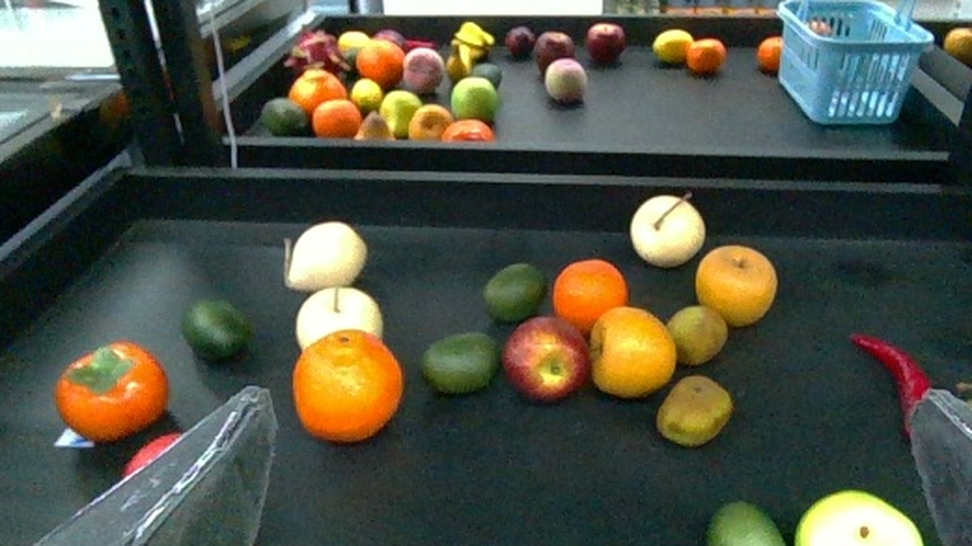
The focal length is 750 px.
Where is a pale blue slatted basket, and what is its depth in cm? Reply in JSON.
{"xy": [847, 75], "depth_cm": 131.8}
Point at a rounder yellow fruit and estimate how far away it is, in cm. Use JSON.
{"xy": [631, 345], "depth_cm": 68.7}
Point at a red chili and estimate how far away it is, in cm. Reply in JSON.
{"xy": [913, 382], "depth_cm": 70.0}
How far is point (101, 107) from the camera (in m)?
1.045
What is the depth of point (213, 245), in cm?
96.0
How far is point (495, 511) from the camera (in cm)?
60.3
